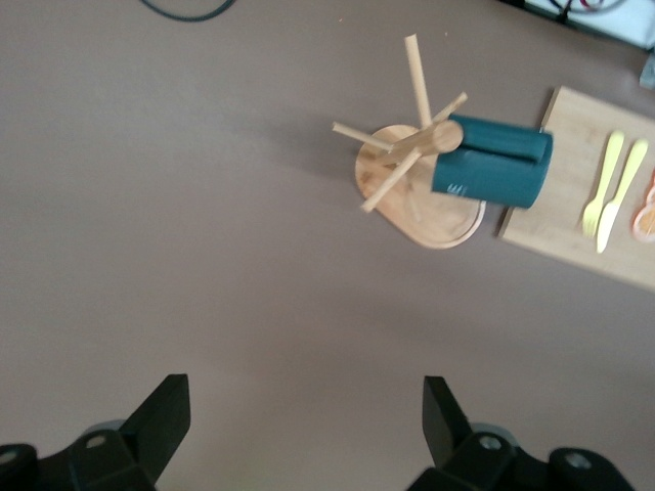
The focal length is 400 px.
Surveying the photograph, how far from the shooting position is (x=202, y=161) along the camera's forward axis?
0.586m

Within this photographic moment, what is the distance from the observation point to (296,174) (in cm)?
59.7

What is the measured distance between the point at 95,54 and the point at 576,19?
0.704 meters

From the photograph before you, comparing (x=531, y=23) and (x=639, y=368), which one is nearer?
(x=531, y=23)

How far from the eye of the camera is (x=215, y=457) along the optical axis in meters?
0.670

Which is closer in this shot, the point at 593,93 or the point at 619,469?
the point at 593,93

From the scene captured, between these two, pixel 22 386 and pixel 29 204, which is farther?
pixel 22 386

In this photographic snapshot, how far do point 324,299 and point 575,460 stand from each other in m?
0.542

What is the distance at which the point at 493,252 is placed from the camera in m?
0.634

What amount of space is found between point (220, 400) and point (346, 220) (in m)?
0.361

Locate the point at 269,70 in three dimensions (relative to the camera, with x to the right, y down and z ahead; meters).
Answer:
(-0.088, -0.260, 0.570)

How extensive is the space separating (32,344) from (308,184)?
0.502m

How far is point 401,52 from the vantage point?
57.5 cm

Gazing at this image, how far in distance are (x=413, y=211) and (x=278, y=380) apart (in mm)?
349

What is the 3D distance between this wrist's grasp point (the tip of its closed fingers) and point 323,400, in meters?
0.532

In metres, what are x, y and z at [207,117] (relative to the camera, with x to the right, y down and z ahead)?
(-0.180, -0.194, 0.576)

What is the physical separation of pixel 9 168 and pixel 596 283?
92.8 cm

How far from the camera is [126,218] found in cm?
59.4

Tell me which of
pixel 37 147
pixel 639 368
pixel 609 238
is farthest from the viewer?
pixel 639 368

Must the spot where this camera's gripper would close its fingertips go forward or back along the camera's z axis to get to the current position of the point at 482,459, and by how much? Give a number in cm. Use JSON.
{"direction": "back", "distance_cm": 6.6}

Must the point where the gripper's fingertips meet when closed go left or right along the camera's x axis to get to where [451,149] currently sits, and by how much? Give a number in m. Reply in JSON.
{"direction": "right", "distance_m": 0.111}

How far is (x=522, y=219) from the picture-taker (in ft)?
2.003

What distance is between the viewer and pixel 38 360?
62.4 centimetres

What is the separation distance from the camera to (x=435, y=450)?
0.133m

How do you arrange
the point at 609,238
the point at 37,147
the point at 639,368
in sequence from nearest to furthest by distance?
the point at 37,147
the point at 609,238
the point at 639,368

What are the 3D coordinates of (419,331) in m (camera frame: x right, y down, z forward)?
(0.145, 0.134, 0.650)

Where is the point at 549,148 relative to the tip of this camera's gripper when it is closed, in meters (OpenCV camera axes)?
(0.202, -0.151, 0.182)
